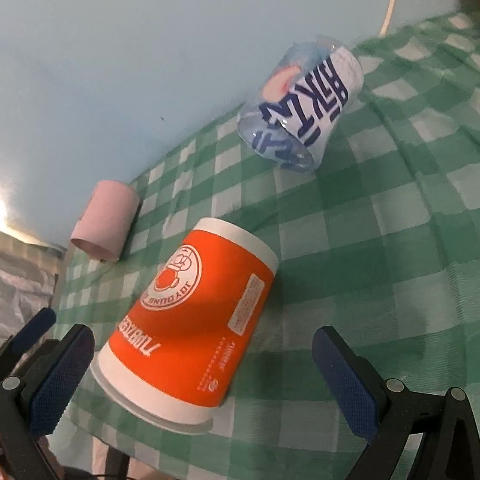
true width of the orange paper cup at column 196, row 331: 2.5 inches
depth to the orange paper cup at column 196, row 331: 4.9 inches
